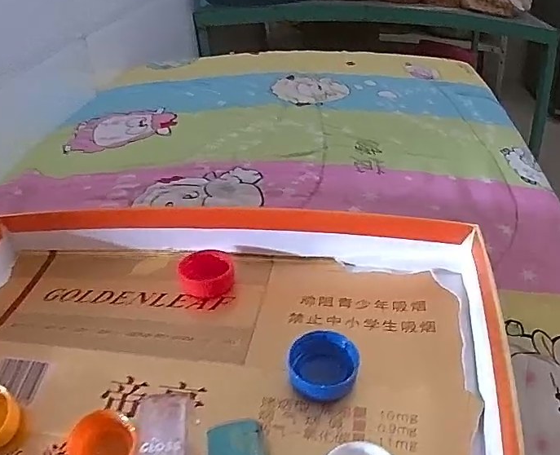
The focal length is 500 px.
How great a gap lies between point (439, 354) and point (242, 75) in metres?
0.477

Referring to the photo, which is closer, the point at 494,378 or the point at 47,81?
the point at 494,378

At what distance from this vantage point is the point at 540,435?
0.609 ft

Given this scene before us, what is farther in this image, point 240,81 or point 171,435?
point 240,81

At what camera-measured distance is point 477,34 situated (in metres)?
1.748

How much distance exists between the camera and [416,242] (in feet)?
0.877

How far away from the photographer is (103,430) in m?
0.187

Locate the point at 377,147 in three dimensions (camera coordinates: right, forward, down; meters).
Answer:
(0.081, 0.416, -0.070)

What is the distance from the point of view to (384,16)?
1.027 meters

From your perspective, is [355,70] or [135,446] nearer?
[135,446]

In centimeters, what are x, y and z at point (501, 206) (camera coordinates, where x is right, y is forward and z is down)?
(15.8, 33.8, -2.2)

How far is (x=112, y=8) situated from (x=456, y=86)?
50.1 centimetres

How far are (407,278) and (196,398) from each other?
0.132 metres

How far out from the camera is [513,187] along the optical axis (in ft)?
1.189

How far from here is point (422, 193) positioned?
1.153 ft

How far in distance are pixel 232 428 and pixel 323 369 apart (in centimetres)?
5.1

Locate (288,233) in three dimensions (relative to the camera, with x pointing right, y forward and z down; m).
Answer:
(0.005, 0.280, 0.003)

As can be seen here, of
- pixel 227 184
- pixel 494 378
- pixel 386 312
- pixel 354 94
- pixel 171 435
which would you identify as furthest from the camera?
pixel 354 94

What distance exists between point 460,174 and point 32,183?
14.26 inches

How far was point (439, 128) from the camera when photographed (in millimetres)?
452

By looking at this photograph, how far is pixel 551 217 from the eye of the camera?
12.94 inches

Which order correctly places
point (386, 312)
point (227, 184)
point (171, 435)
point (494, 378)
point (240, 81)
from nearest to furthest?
1. point (171, 435)
2. point (494, 378)
3. point (386, 312)
4. point (227, 184)
5. point (240, 81)

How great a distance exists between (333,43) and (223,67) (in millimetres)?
1241
